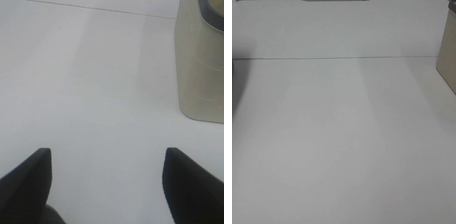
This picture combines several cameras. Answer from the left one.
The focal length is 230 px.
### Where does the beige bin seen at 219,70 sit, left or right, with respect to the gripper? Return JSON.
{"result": "right"}

